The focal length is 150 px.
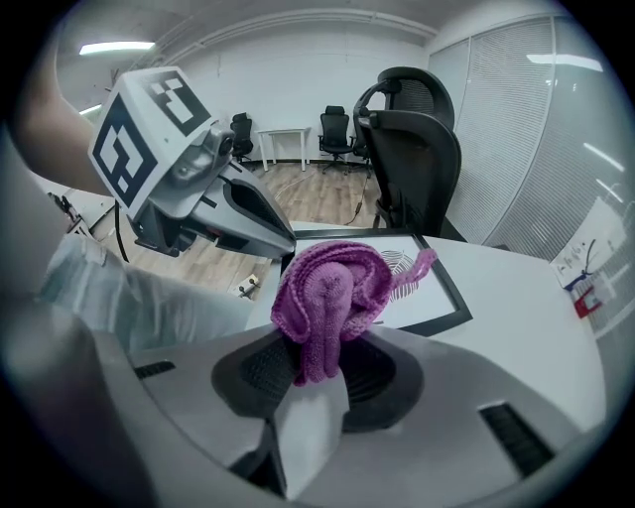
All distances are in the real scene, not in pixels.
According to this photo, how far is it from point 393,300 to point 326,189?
2.118 metres

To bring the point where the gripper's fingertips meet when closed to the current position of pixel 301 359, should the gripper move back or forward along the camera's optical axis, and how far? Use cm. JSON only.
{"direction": "back", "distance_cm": 2.1}

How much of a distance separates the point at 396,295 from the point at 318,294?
111 millimetres

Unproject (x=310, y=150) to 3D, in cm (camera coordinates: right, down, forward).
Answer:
(-19.3, -197.5, 267.6)

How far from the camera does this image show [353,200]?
6.056 feet

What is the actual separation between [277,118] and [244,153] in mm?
963

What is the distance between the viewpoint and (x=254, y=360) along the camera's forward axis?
0.191ft

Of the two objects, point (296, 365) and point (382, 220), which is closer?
point (296, 365)

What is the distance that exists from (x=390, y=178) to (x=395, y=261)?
524 mm

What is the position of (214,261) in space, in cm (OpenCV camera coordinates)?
(-91.8, 10.8, 115.6)

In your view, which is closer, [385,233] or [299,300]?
[299,300]

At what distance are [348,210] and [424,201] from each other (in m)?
1.413

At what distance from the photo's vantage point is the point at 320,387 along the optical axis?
9.7 cm

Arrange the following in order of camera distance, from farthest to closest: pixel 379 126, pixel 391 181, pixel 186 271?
1. pixel 186 271
2. pixel 391 181
3. pixel 379 126

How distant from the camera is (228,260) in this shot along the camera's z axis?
1167 millimetres

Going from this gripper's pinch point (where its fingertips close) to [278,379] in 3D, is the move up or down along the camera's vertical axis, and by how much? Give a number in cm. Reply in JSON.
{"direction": "down", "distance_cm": 2.8}

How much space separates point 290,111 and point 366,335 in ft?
11.332

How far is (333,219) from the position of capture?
5.105 feet

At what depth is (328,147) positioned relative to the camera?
94.63 inches

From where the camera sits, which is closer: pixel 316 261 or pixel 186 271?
pixel 316 261

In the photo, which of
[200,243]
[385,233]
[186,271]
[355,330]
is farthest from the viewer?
[200,243]

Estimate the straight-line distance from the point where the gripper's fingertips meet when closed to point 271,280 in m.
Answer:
0.074

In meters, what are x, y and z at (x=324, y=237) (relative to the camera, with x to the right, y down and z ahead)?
(0.007, -0.016, 0.203)

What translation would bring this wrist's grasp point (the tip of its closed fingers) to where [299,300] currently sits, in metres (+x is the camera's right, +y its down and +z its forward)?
(-0.004, -0.025, -0.028)

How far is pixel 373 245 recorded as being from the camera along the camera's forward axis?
197 mm

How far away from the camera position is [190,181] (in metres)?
0.086

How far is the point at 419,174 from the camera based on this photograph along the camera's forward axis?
29.2 cm
